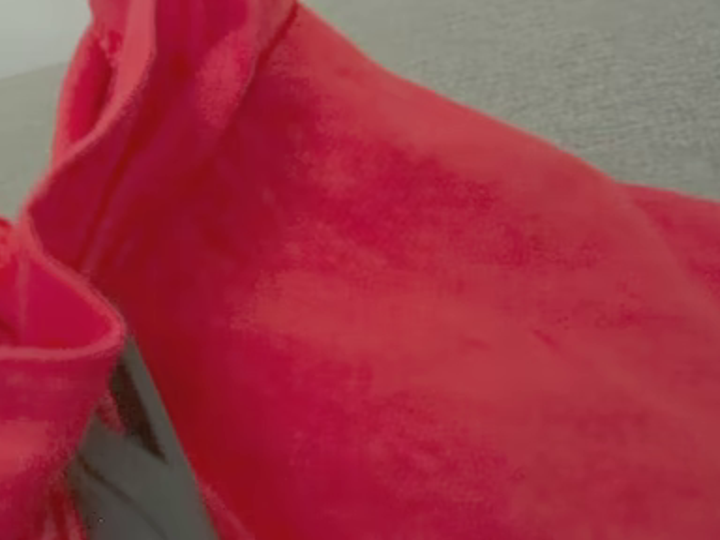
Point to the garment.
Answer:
(563,450)

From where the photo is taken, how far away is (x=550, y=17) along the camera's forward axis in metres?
0.309

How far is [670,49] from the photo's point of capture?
10.83 inches

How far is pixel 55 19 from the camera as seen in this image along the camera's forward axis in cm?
56.2

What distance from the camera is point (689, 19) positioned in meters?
0.285

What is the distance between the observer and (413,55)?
1.029 feet

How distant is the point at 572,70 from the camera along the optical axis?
279mm
